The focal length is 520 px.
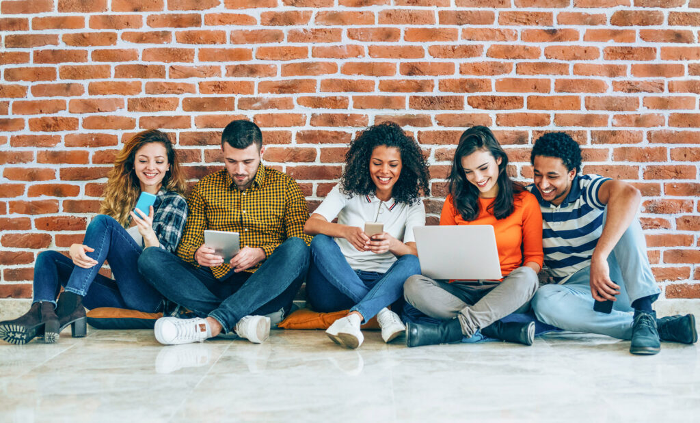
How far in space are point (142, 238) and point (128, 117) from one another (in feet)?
2.42

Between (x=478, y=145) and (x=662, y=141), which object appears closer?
(x=478, y=145)

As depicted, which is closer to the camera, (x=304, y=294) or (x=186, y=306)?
(x=186, y=306)

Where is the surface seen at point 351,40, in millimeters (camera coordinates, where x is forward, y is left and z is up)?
(2729, -5, 889)

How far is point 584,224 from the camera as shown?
2215 millimetres

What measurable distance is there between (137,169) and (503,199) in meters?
1.72

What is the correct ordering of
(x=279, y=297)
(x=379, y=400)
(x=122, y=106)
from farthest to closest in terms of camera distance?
1. (x=122, y=106)
2. (x=279, y=297)
3. (x=379, y=400)

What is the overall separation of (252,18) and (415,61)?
0.88 m

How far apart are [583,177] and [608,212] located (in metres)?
0.27

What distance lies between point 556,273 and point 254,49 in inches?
73.0

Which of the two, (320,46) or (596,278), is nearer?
(596,278)

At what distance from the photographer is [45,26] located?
109 inches

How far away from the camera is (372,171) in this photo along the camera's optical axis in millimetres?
2467

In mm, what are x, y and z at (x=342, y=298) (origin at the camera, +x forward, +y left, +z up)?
(2385, 36, -395)

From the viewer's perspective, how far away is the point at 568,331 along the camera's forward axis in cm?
231

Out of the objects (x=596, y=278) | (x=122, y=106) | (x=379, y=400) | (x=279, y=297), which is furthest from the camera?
(x=122, y=106)

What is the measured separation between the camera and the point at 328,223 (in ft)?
7.79

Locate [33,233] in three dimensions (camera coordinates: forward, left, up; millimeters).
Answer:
(2795, 1685, -117)

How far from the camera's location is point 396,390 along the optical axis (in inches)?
60.7

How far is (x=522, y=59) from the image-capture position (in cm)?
272

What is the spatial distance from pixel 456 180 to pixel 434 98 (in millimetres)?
590

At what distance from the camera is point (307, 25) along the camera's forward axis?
2.73 meters

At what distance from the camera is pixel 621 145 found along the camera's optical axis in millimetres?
2719
